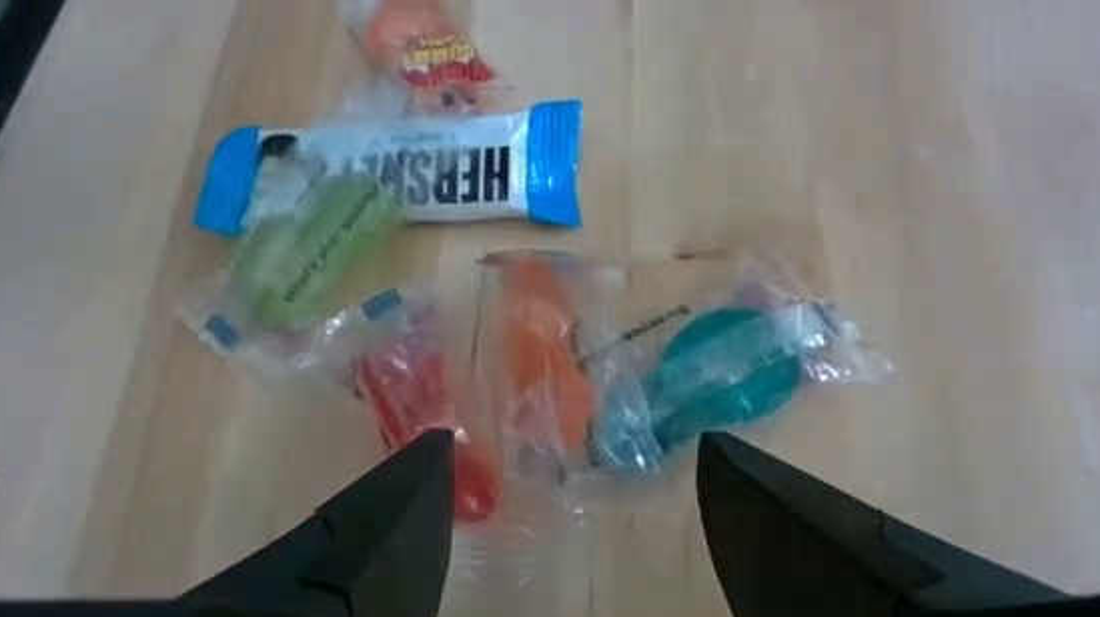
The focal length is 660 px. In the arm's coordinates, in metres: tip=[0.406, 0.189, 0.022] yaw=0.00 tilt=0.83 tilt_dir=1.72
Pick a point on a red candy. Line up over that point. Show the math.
Red candy: at (419, 409)
Going straight down, the gripper lands at: (604, 502)
Gap right in the picture ~ -0.035 m
Gap up in the picture ~ 0.016 m
Picture right, in the arm's axes = (cos(yaw), sin(yaw)) = (cos(0.00), sin(0.00)) = (1.000, 0.000)
Picture up, in the arm's axes = (-sin(yaw), cos(yaw)) = (0.000, 1.000)
Move = gap right * picture right + gap up * picture up = -0.035 * (1.000, 0.000) + 0.016 * (0.000, 1.000) = (-0.035, 0.016) m
Target = tip + move = (0.406, 0.189) + (-0.035, 0.016) = (0.371, 0.205) m
Length of the move = sqrt((-0.035)**2 + 0.016**2) = 0.038 m
Already lined up (within 0.02 m)? 0.038 >= 0.02, so no
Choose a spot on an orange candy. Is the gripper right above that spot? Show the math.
Orange candy: at (539, 371)
Going straight down, the gripper lands at: (604, 502)
Gap right in the picture ~ -0.010 m
Gap up in the picture ~ 0.019 m
Picture right, in the arm's axes = (cos(yaw), sin(yaw)) = (cos(0.00), sin(0.00)) = (1.000, 0.000)
Picture up, in the arm's axes = (-sin(yaw), cos(yaw)) = (0.000, 1.000)
Move = gap right * picture right + gap up * picture up = -0.010 * (1.000, 0.000) + 0.019 * (0.000, 1.000) = (-0.010, 0.019) m
Target = tip + move = (0.406, 0.189) + (-0.010, 0.019) = (0.396, 0.208) m
Length of the move = sqrt((-0.010)**2 + 0.019**2) = 0.021 m
Lined up (within 0.02 m)? 0.021 >= 0.02, so no
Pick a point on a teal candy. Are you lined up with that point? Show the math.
Teal candy: at (716, 377)
Going straight down, the gripper lands at: (604, 502)
Gap right in the picture ~ 0.023 m
Gap up in the picture ~ 0.020 m
Picture right, in the arm's axes = (cos(yaw), sin(yaw)) = (cos(0.00), sin(0.00)) = (1.000, 0.000)
Picture up, in the arm's axes = (-sin(yaw), cos(yaw)) = (0.000, 1.000)
Move = gap right * picture right + gap up * picture up = 0.023 * (1.000, 0.000) + 0.020 * (0.000, 1.000) = (0.023, 0.020) m
Target = tip + move = (0.406, 0.189) + (0.023, 0.020) = (0.429, 0.209) m
Length of the move = sqrt(0.023**2 + 0.020**2) = 0.030 m
Lined up (within 0.02 m)? 0.030 >= 0.02, so no
